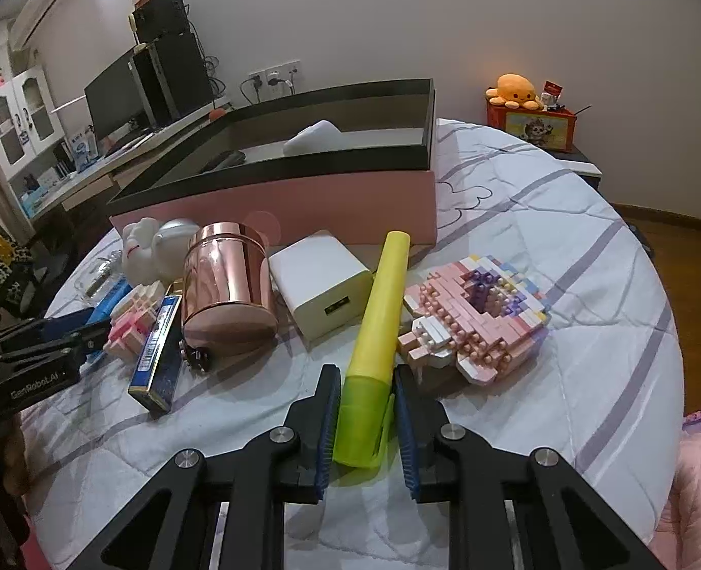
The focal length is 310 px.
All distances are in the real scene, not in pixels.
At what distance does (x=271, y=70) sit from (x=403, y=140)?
114.2 cm

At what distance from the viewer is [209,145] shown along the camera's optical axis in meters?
0.339

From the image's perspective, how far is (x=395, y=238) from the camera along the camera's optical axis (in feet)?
0.471

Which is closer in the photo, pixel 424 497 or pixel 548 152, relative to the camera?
pixel 424 497

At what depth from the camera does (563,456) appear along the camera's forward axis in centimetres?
7.6

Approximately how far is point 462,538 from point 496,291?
0.090m

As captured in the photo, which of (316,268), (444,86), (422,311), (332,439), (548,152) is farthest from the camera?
(444,86)

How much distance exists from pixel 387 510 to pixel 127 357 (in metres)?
0.150

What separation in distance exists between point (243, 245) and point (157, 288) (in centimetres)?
7.1

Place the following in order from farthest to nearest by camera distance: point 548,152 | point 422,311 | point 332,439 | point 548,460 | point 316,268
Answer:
point 548,152, point 316,268, point 422,311, point 332,439, point 548,460

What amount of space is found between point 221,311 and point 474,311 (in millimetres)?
97

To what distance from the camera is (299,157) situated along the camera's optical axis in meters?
0.153

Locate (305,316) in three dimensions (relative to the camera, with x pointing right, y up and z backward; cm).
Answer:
(-1.9, -1.3, -13.0)

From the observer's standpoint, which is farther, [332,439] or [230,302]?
[230,302]

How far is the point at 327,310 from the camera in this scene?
0.133 meters

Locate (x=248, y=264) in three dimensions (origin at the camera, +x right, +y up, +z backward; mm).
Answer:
(-46, 9, -136)

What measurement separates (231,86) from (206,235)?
1.384 metres

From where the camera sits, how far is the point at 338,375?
10.8cm

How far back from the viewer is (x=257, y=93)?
3.725 ft

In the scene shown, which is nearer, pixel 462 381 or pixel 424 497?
pixel 424 497

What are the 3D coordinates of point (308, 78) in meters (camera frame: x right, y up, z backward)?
(-0.181, 0.844, -1.076)

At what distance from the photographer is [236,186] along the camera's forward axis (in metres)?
0.172

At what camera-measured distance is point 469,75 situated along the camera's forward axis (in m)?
0.953
